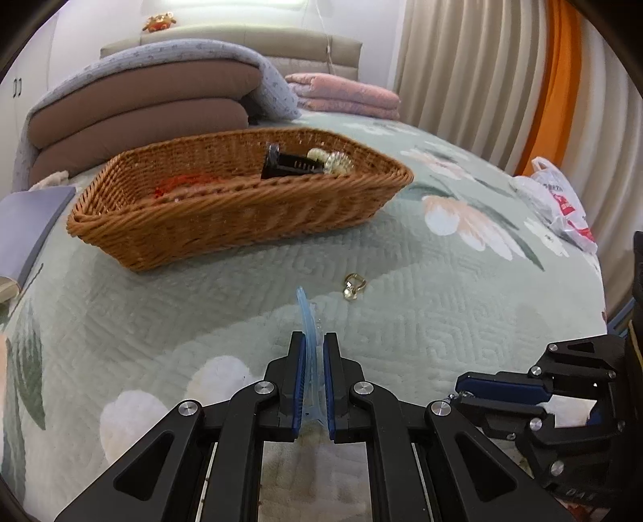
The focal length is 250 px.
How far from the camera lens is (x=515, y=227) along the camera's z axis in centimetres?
33.0

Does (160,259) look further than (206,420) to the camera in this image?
Yes

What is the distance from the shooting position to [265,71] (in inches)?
18.95

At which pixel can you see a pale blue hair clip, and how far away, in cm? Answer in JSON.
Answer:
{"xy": [307, 321], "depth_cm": 13.7}

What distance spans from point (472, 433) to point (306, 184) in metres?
0.15

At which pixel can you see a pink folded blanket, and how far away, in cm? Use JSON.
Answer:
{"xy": [345, 94], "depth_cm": 104.5}

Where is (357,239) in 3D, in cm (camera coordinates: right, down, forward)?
(3.8, -3.3, 22.4)

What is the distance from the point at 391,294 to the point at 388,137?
729 millimetres

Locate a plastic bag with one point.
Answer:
[559,209]

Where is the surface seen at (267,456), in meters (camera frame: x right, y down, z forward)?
(-0.023, 0.084, 0.091)

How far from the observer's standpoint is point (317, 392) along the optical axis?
0.374ft

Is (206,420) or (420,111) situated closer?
(206,420)

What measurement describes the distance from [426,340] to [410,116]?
2.25 meters

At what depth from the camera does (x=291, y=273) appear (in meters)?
0.18

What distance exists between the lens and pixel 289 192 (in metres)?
0.15

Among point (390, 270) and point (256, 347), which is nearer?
point (256, 347)

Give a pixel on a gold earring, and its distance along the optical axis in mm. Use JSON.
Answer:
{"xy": [354, 286], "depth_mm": 178}

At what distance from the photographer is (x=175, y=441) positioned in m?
0.05

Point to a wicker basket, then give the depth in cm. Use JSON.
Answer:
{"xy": [225, 216], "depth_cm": 15.0}

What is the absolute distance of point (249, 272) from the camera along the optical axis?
0.568 ft

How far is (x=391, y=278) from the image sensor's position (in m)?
0.19

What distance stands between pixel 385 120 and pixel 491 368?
1448 mm
